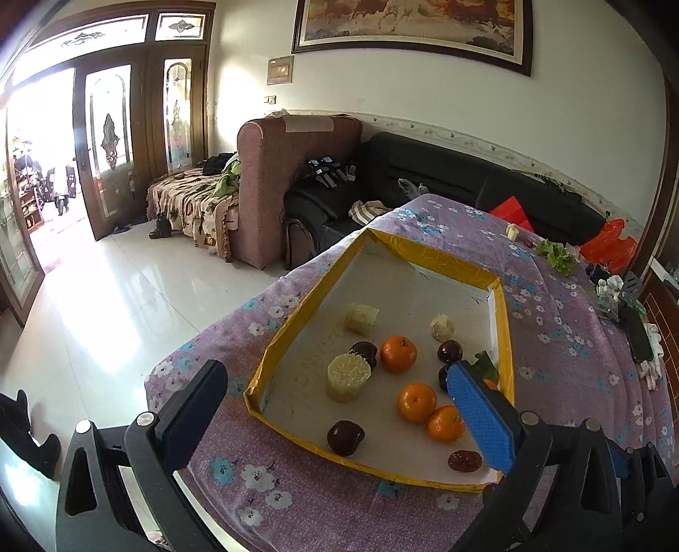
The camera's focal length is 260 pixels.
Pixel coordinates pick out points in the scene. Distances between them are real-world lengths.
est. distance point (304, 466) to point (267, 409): 62 millimeters
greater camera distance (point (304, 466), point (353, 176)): point (353, 176)
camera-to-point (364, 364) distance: 226 millimeters
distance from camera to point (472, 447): 188 millimeters
